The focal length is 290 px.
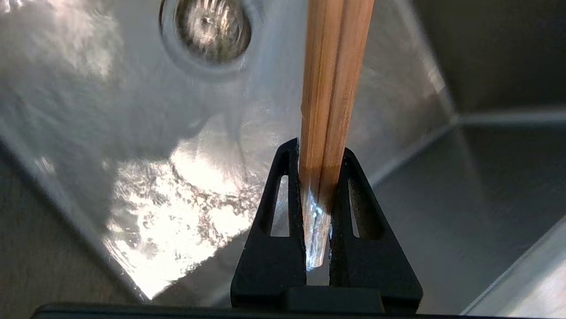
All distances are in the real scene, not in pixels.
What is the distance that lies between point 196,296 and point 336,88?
31.6cm

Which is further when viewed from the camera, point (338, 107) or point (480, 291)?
point (480, 291)

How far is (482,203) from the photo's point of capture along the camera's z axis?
255 millimetres

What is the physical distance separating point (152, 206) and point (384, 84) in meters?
0.321

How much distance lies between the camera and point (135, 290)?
301 millimetres

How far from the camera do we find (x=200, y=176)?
31.6cm

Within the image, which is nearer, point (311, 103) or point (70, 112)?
point (311, 103)

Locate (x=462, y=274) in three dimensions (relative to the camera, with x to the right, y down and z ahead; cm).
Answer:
(13.1, 8.2, 21.1)

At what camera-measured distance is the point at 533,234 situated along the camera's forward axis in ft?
0.671

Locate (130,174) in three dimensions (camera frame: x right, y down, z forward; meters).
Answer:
(-0.160, 0.011, 0.292)

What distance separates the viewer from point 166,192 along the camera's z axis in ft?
1.000

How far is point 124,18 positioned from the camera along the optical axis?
0.277 metres

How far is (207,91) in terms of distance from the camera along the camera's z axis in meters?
0.310

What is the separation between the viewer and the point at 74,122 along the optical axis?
27.3 centimetres

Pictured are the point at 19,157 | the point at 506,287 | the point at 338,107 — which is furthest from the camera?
the point at 19,157

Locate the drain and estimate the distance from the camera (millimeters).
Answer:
[208,28], 304 millimeters

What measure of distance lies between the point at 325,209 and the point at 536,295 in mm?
176

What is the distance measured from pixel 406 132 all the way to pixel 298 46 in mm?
184
